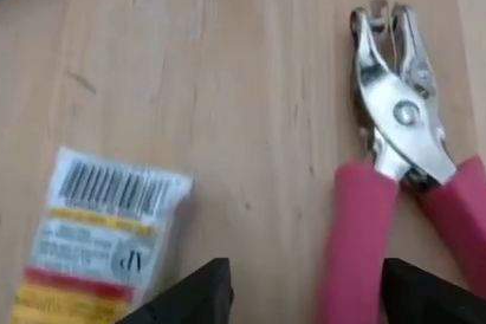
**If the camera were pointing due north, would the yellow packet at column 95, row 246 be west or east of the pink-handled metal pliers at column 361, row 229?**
West.

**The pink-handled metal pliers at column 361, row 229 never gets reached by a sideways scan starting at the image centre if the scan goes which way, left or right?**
Left.

